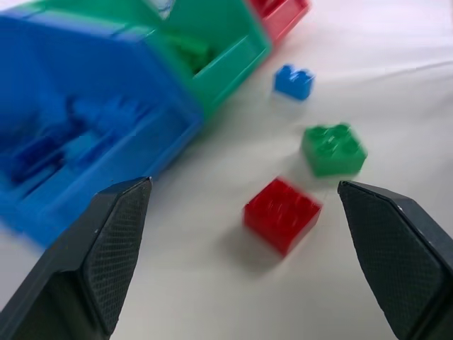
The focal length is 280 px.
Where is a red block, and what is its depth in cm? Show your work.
Position in the image: (280, 214)
Edges: (262, 237), (299, 191)
Span in pixels = sqrt((299 - 262)**2 + (237 - 191)**2) = 59 px
Physical span ~ 3.5 cm
Depth = focal length * physical span / span in pixels = 280 * 3.5 / 59 = 16.6 cm
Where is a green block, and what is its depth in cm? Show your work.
Position in the image: (333, 149)
Edges: (303, 151), (363, 148)
Span in pixels = sqrt((363 - 303)**2 + (151 - 148)**2) = 60 px
Physical span ~ 4.0 cm
Depth = focal length * physical span / span in pixels = 280 * 4.0 / 60 = 18.7 cm
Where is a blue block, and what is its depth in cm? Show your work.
Position in the image: (294, 84)
Edges: (274, 76), (312, 87)
Span in pixels = sqrt((312 - 274)**2 + (87 - 76)**2) = 40 px
Physical span ~ 3.6 cm
Depth = focal length * physical span / span in pixels = 280 * 3.6 / 40 = 25.2 cm
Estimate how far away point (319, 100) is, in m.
0.263
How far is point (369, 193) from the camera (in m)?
0.084
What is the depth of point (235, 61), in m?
0.236
